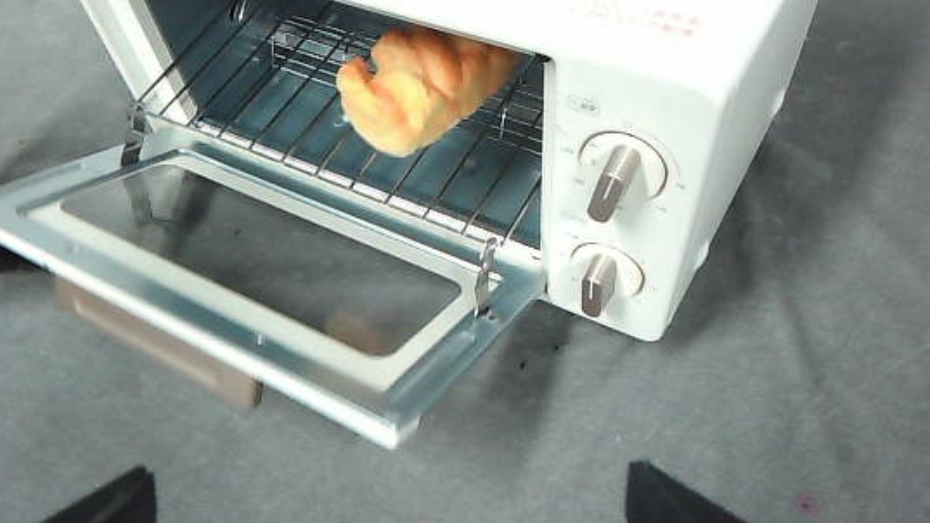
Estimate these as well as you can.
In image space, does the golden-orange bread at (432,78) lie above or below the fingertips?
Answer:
In the image, the golden-orange bread at (432,78) is above the fingertips.
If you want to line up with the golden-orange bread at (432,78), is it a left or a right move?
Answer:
The side of the gripper that the golden-orange bread at (432,78) is on is the right.
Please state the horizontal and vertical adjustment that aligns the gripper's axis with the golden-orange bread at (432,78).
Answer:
To center the golden-orange bread at (432,78) on the tool axis, the gripper moves 20 millimetres right and 37 millimetres up.
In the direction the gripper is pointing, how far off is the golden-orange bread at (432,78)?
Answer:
In the gripper's forward direction, the gap from the tips to the golden-orange bread at (432,78) measures 283 millimetres.
